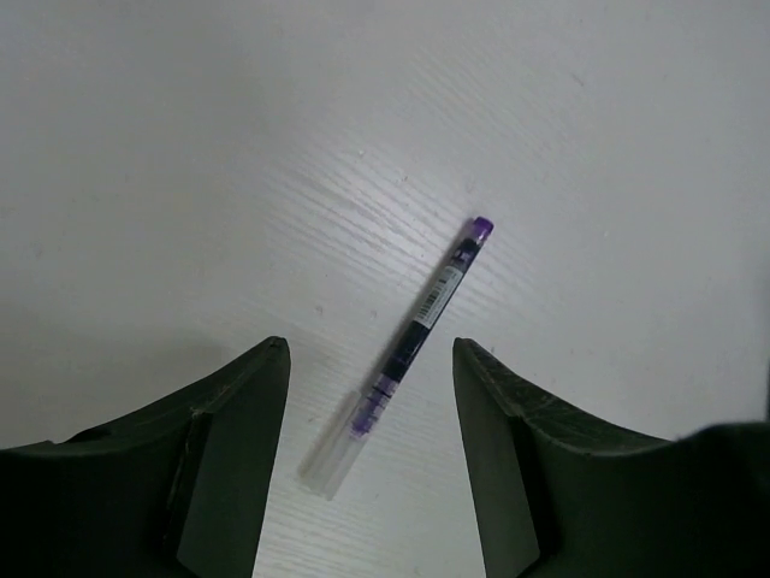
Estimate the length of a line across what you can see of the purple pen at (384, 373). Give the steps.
Actual size ≈ 13.9 cm
Opposite edges: (314, 490), (478, 218)
Size in the image = √((478 - 314)² + (490 - 218)²) = 318 px
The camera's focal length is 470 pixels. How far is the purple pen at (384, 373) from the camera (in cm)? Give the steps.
Distance from the camera = focal length · actual size / size in the image = 470 · 13.9 / 318 = 20.5 cm
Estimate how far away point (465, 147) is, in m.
0.214
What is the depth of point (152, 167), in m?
0.165
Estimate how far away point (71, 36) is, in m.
0.153
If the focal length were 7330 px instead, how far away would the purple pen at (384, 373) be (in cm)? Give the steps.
Distance from the camera = focal length · actual size / size in the image = 7330 · 13.9 / 318 = 320.4 cm
